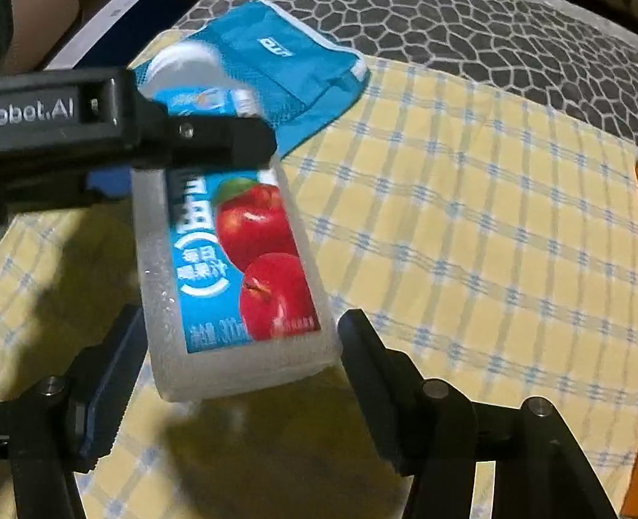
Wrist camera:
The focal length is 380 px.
Estimate how far from the lens the grey pebble-pattern mat @ 436,7 is. Measure in inches. A rough figure will do. Write numbers in words. Fourteen inches
Work out how far the point at 356,25 is from the camera's viewpoint. Measure in inches. A rough figure will do. Write numbers in words. Fourteen inches
What's the camera depth reading for the point at 252,419? Measure in inches. A rough figure will do. Write numbers in words. Eight inches
How far away from the viewer does the yellow checked cloth @ 466,248 sit? Measure in inches. A rough figure will do. Write numbers in words. Ten inches
